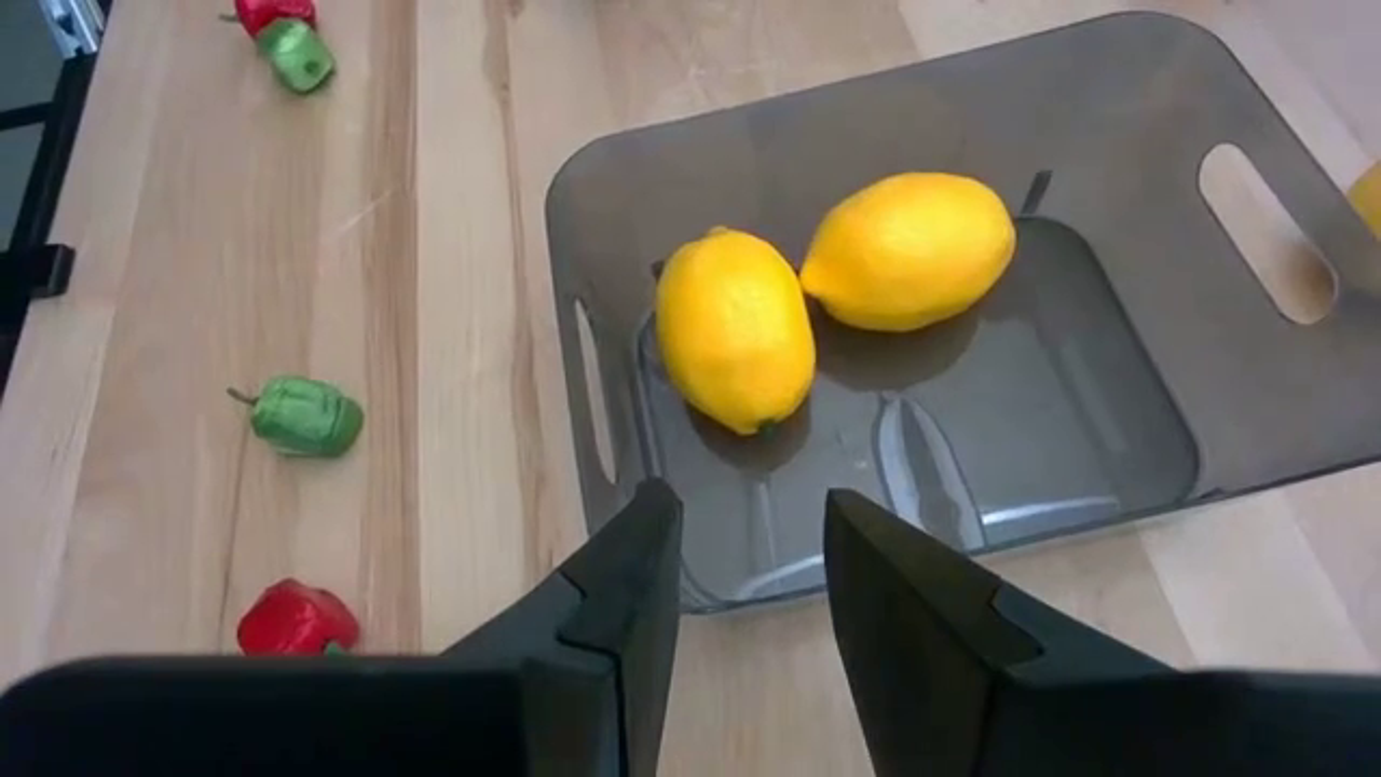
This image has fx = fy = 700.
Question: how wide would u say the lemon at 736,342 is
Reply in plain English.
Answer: In reality, the lemon at 736,342 is 4.6 centimeters wide.

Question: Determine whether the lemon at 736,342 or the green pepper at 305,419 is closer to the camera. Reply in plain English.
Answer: The lemon at 736,342 and the green pepper at 305,419 differ in depth, and the closer of them is the lemon.

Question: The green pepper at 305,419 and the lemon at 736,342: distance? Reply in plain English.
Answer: Measured in 3D, the distance from the green pepper at 305,419 to the lemon at 736,342 is 16.2 centimeters.

